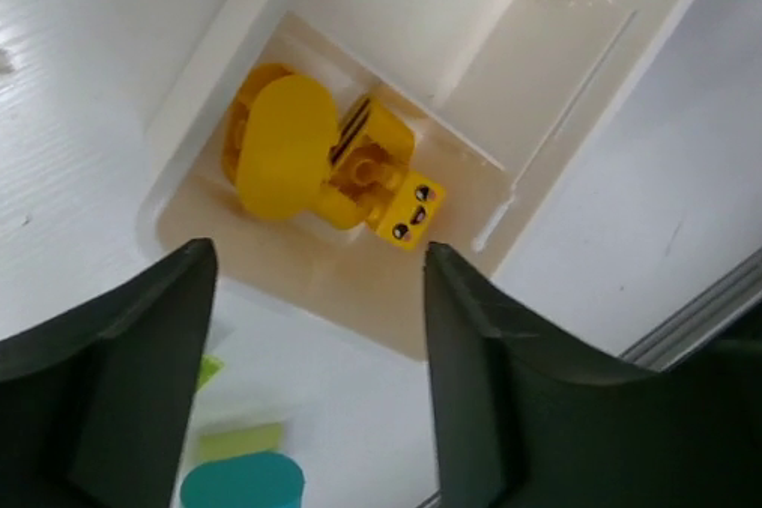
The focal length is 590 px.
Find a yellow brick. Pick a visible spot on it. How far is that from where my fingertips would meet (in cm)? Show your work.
Where the fingertips would meet: pixel (308, 255), depth ≈ 14.9 cm
Yellow brick: pixel (402, 208), depth ≈ 26.7 cm
Forward = object depth - fingertip depth = 26.7 - 14.9 = 11.8 cm
Right of the fingertips ≈ 3.7 cm
Down from the fingertips ≈ -0.8 cm
Distance = √(forward² + right² + down²) = √(11.8² + 3.7² + (-0.8)²) = 12.4 cm
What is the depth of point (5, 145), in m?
0.24
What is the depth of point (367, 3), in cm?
27.6
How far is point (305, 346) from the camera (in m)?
0.33
